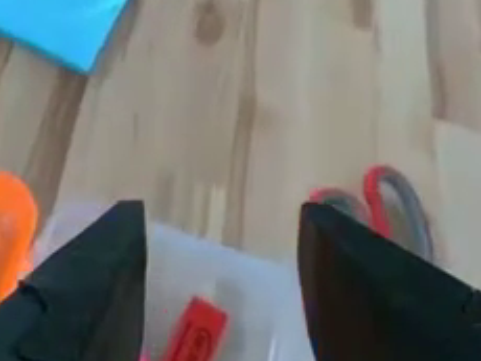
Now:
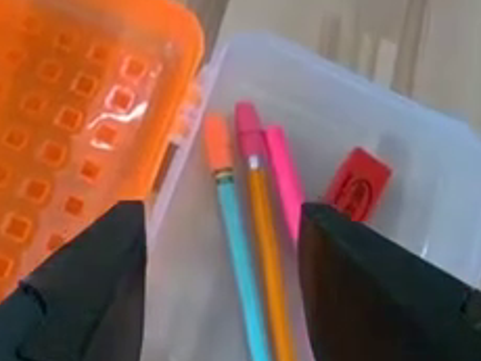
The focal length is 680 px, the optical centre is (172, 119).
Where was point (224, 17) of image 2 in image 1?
[61, 182]
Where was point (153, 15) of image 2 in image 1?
out of view
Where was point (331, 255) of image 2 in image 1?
on the gripper
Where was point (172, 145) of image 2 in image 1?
hidden
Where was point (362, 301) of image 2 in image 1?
on the gripper
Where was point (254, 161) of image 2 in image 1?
hidden
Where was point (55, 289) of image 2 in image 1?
on the gripper
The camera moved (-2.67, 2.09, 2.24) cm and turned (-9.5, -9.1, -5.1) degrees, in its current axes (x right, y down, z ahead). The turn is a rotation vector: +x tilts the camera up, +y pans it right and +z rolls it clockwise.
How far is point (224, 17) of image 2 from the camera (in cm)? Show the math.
Match in image 1: (61, 182)
Lens distortion: small
Without the rotation = (61, 182) rotated by (9.5, 9.1, 5.1) degrees = (170, 64)
Shift in x = 170 - 224 = -54 px
Pixels from centre = 170 - 172 = -2 px
Depth = (focal length * move right - pixels from centre * move ahead) / shift = (680 * (-2.67) - (-2) * 2.24) / (-54) = (-1815.6 - (-4.48)) / (-54) = -1811.12 / (-54) = 33.5 cm
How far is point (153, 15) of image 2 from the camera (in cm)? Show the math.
Match in image 1: out of view, so can't triangulate
Depth ~ 30.0 cm
